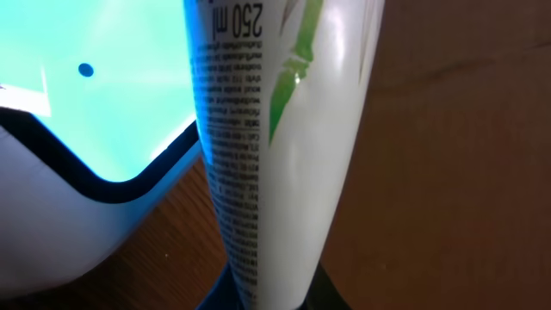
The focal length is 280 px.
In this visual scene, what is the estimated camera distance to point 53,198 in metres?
0.072

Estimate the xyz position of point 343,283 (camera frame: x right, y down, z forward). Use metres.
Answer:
(0.080, 0.148, 0.317)

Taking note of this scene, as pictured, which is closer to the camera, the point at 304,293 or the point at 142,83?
the point at 304,293

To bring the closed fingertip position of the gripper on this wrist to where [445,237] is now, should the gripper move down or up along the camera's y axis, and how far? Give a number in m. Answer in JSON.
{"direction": "down", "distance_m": 0.040}

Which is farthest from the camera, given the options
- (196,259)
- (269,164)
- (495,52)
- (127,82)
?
(196,259)

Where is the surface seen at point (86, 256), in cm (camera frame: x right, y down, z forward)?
(-5.4, 3.0, 8.0)

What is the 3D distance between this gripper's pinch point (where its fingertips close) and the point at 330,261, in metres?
0.231

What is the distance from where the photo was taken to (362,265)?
0.293 metres

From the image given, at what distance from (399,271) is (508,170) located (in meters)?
0.144

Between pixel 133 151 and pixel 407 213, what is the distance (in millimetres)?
228

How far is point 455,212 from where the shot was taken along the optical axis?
23.2 centimetres

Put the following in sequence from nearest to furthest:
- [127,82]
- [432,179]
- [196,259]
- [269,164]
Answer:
[269,164]
[127,82]
[196,259]
[432,179]

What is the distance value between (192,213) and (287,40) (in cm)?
17.6

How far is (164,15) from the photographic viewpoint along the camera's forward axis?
0.131 m

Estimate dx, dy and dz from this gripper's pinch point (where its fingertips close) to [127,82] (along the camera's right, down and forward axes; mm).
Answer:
(-64, -66, 28)

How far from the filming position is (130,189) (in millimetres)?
88

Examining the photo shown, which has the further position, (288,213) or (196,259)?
(196,259)

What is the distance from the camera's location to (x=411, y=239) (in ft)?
0.850

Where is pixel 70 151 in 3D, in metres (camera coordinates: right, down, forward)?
(-0.054, 0.000, 0.074)

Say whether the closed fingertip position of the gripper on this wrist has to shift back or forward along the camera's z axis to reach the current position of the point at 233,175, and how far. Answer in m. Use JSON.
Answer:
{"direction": "back", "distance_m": 0.037}

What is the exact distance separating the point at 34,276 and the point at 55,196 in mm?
25

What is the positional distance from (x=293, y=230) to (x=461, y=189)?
214 millimetres

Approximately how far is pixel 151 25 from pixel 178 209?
116 mm

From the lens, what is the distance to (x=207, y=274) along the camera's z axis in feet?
0.666

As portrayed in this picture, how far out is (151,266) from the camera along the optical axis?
16.3cm

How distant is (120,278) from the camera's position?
0.145 metres
